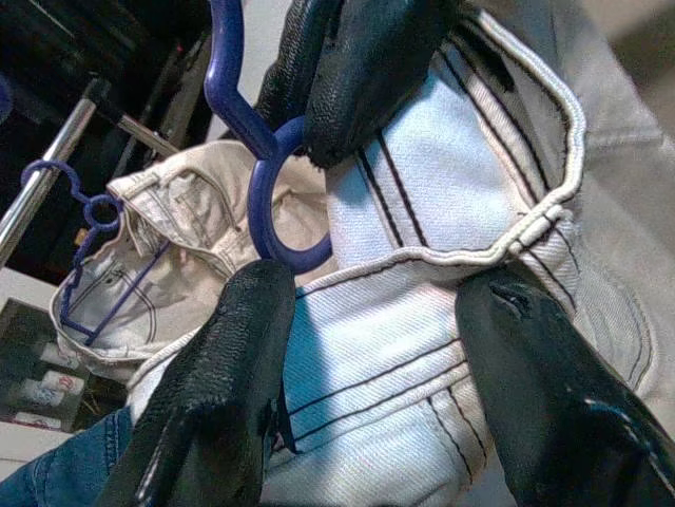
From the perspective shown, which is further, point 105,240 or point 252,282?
point 105,240

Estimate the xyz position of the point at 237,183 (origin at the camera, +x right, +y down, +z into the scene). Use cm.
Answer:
(-13.4, -9.3, 56.5)

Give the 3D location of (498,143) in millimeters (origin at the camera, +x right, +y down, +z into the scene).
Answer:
(42, -29, 111)

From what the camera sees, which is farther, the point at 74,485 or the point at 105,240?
the point at 105,240

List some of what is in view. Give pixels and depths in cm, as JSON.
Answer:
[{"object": "hook", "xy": [264, 202], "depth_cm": 11.0}]

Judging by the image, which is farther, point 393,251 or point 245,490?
point 393,251

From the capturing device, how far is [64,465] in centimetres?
31.0

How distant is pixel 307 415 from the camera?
96mm

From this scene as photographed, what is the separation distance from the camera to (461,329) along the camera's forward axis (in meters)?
0.10

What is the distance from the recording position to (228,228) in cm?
55.7

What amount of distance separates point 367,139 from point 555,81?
0.154ft

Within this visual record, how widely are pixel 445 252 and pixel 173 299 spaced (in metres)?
0.54

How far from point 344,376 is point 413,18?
88 mm

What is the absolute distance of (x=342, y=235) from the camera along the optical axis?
0.365ft

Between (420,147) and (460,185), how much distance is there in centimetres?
1.4

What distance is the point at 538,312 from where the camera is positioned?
0.08 metres

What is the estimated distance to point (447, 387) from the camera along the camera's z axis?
97 mm

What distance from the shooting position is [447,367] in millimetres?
98
